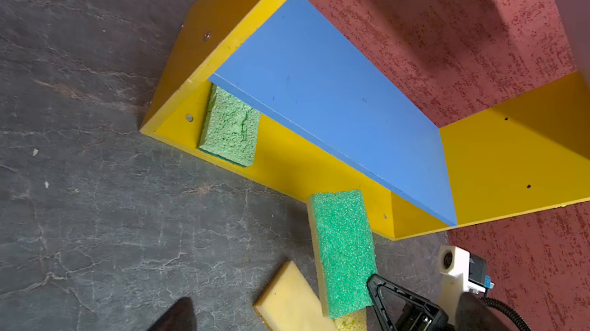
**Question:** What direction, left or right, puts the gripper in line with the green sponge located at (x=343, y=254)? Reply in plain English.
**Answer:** Right!

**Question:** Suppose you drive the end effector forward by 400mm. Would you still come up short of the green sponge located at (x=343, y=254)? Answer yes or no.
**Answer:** No

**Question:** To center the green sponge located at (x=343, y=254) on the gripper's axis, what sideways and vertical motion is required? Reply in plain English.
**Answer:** The gripper should go 21mm right and 161mm down.

